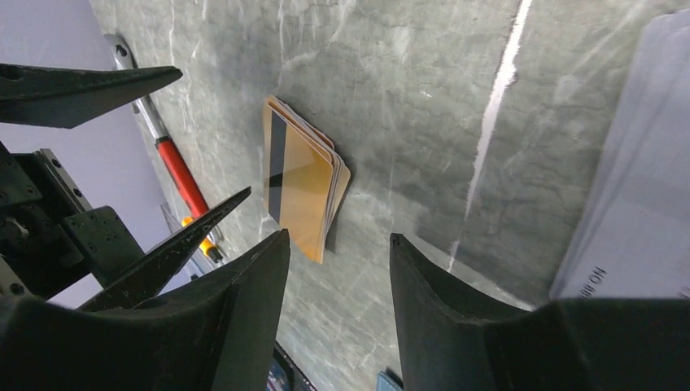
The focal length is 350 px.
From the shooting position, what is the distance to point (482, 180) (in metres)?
0.12

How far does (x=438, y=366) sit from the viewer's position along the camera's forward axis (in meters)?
0.06

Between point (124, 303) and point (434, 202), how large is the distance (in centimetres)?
14.8

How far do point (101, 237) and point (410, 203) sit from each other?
0.565 ft

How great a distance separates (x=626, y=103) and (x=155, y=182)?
66.2cm

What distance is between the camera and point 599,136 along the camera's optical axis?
87 mm

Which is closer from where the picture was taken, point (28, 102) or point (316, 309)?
point (28, 102)

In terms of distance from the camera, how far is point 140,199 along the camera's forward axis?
1.987ft

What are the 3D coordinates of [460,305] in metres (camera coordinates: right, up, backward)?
(0.022, -0.023, -0.073)

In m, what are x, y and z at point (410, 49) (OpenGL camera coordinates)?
(0.020, 0.048, -0.117)

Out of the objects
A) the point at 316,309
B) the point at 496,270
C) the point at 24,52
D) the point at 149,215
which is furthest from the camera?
the point at 149,215

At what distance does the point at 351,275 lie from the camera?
21.7cm

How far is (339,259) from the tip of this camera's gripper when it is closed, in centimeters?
7.3

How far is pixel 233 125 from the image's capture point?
0.821 feet

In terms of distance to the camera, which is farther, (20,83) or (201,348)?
(20,83)

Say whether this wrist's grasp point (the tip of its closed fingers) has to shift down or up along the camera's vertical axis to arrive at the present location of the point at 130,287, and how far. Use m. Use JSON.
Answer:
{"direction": "down", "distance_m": 0.026}

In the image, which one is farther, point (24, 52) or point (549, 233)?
point (24, 52)

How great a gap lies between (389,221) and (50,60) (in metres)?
0.51

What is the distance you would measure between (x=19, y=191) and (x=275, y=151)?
0.385 feet

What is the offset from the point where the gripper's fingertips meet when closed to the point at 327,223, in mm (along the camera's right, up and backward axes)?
(-7, 2, -46)

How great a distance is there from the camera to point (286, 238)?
139mm

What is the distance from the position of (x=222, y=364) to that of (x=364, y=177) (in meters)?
0.11

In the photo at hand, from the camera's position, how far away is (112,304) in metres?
0.16

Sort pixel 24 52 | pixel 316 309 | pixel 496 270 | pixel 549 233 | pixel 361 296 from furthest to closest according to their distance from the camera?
pixel 24 52, pixel 316 309, pixel 361 296, pixel 496 270, pixel 549 233

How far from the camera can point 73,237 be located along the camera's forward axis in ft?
0.58

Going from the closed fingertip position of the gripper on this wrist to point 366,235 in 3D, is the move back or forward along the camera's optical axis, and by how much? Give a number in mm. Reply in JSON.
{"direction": "forward", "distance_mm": 36}

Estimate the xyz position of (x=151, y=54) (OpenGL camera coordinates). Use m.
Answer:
(-0.185, 0.128, -0.323)
